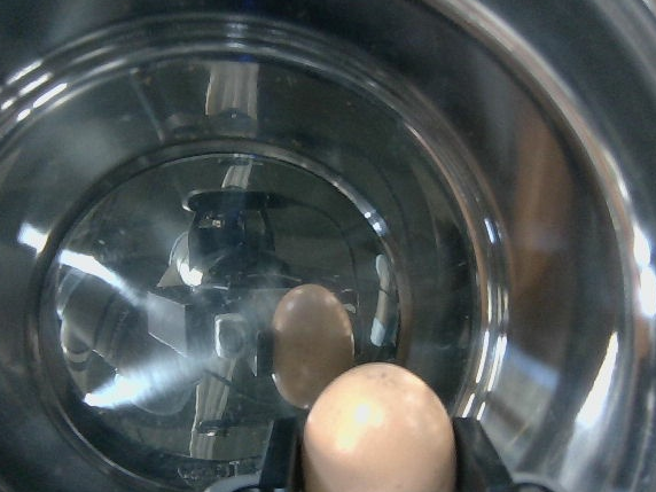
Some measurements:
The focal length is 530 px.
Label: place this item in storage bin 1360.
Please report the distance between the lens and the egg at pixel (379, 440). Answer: ~12.9 centimetres.
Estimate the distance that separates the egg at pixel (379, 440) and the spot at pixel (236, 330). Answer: ~7.6 centimetres.
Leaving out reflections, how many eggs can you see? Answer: There is one egg.
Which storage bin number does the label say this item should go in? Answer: It should go in storage bin 1360.
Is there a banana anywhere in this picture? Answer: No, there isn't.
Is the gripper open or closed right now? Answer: Closed around an object.
